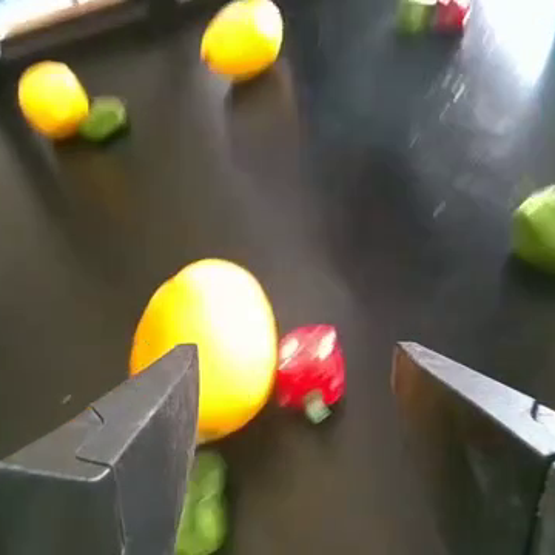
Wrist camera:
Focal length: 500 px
Operator here: in the gripper camera, should I jog up or down to aim at the small lumpy red berry near (312, 367)?
Nudge it down.
Does the small lumpy red berry near (312, 367) lie left or right of the jaws?
Hmm, right.
Tell me how much farther the gripper must advance to line up with the small lumpy red berry near (312, 367). (in millimeters)
80 mm or so.
